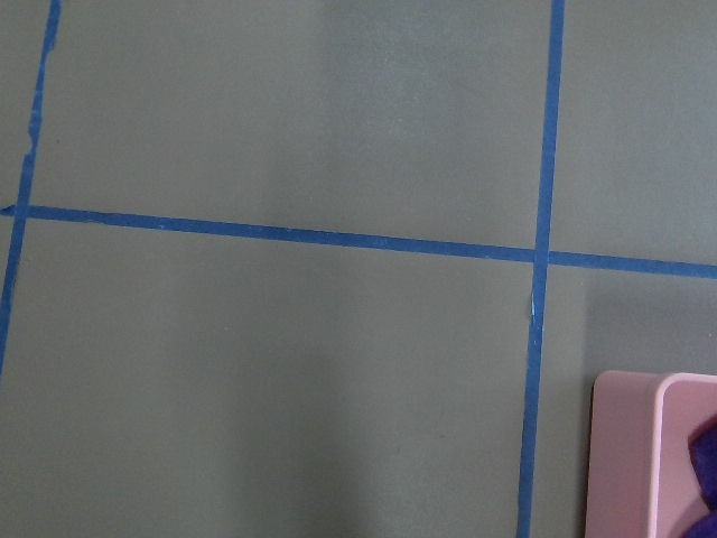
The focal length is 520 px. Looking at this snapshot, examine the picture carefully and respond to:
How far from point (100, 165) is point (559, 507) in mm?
432

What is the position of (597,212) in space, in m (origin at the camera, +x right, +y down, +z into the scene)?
(0.180, -0.042, 0.392)

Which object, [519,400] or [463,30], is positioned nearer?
[519,400]

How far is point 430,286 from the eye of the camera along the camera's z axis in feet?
1.28

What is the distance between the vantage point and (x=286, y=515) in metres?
0.38

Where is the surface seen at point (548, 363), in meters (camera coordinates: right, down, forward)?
(0.139, 0.071, 0.383)

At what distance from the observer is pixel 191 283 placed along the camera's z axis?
396 millimetres

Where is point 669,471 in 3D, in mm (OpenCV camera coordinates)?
(222, 147, 371)

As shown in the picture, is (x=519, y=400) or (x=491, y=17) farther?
(x=491, y=17)

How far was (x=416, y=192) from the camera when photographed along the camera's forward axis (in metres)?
0.40

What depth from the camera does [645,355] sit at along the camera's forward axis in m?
0.38

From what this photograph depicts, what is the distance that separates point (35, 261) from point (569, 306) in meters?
0.41

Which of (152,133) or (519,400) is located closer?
(519,400)

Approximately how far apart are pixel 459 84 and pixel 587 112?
100 mm

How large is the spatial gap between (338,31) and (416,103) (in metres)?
0.09

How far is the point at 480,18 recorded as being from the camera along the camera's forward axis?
1.339 feet

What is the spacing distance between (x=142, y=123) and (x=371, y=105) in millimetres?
180

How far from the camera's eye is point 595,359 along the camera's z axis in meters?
0.38

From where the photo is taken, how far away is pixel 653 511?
0.28 m

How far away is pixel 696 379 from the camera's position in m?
0.28

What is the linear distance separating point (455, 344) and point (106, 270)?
0.27 metres
